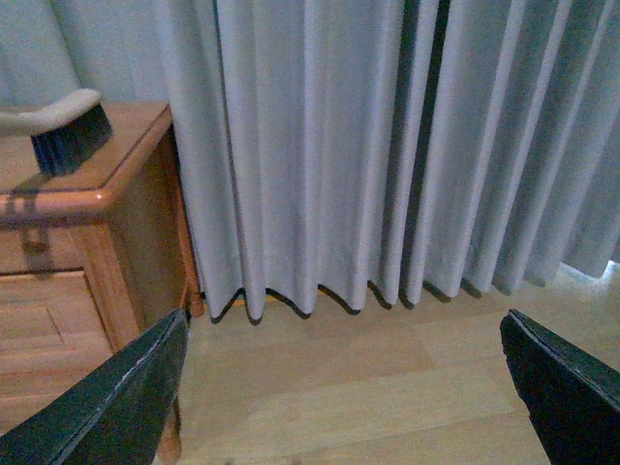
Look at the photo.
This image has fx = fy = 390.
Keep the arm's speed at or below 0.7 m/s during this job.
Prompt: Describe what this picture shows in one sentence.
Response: A wooden cabinet with a dark-bristled brush on top stands on the left, beside long grey curtains that hang down to a pale floor, with two dark gripper fingers at the bottom edges.

Prompt: Quick one: the surface at x=470, y=398 or the brush at x=60, y=130, which is farther out from the camera?
Response: surface at x=470, y=398

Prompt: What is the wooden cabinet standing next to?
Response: Long grey curtains

Prompt: Tell me how far into the scene the surface at x=146, y=92 sits, measured from the camera. Give it in cm. Digits only.
Response: 72.2

Prompt: camera to the surface at x=224, y=392 distance pls
Give it in cm. Digits only.
Response: 78.2

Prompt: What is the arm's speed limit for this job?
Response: 0.7 m/s

